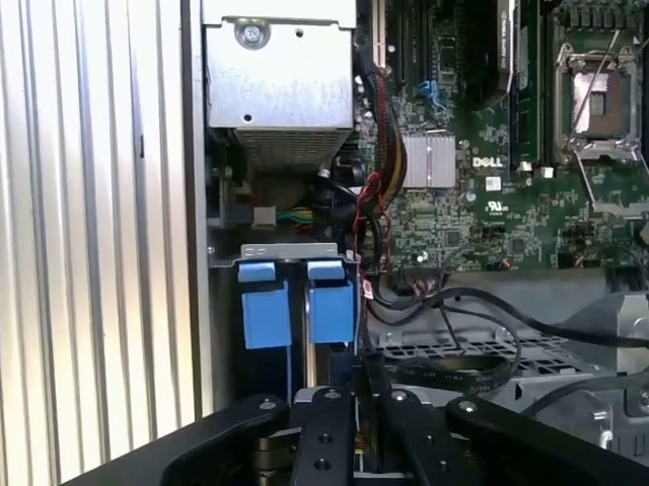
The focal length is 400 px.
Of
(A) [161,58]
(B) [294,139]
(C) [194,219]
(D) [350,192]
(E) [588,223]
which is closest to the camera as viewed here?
(C) [194,219]

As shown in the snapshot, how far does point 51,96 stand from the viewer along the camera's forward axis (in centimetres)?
30.9

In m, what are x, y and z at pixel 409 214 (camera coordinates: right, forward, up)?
(0.070, 0.329, 0.028)

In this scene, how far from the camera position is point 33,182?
0.31 metres

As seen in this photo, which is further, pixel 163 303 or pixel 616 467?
pixel 163 303

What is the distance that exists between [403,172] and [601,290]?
0.24m

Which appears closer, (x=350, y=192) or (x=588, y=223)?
(x=350, y=192)

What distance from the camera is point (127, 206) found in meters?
0.32

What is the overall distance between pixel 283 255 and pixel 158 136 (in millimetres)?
202

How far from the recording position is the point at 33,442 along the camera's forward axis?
316 mm

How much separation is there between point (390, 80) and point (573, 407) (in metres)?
0.26

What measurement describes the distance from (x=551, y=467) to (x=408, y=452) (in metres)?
0.03

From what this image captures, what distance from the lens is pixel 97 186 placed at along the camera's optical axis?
1.038 feet

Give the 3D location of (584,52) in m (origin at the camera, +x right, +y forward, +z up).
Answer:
(0.223, 0.340, 0.168)

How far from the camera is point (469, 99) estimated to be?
0.31 m

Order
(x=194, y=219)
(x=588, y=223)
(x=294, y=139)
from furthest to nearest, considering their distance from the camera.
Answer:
(x=588, y=223) > (x=294, y=139) > (x=194, y=219)

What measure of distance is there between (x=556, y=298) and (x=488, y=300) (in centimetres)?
7.0

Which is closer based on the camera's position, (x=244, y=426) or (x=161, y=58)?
(x=244, y=426)

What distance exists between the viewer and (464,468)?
2.99 inches

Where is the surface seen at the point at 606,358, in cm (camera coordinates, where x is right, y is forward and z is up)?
(19.8, 27.7, -7.7)

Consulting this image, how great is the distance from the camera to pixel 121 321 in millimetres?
323

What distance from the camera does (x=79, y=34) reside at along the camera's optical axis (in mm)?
311

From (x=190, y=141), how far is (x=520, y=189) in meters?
0.28
